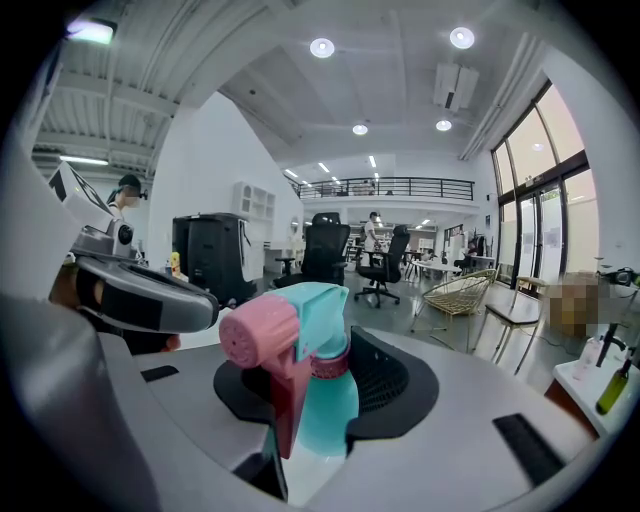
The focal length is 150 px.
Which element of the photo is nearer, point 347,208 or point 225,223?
point 225,223

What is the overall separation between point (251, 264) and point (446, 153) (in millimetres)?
7028

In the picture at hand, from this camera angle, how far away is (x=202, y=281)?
1.25 metres

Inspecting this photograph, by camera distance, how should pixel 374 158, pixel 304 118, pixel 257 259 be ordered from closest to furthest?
pixel 257 259
pixel 304 118
pixel 374 158

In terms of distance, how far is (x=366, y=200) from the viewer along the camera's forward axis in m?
5.26

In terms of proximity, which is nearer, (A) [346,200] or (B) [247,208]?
(B) [247,208]

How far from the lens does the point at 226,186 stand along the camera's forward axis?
88.29 inches

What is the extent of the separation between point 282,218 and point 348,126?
169.39 inches

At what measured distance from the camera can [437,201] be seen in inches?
167.06

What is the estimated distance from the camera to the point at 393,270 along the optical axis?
1773 mm

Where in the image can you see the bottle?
(318, 394)

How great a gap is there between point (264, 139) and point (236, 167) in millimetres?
4524

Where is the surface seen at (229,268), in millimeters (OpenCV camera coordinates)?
(-978, 146, 1367)

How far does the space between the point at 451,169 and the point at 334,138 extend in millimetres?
4662

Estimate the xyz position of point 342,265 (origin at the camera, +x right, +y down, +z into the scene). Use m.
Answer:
(0.128, 0.089, 1.159)

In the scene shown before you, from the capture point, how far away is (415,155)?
4716 mm

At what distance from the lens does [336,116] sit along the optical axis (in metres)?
4.13

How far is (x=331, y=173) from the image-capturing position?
22.369 feet
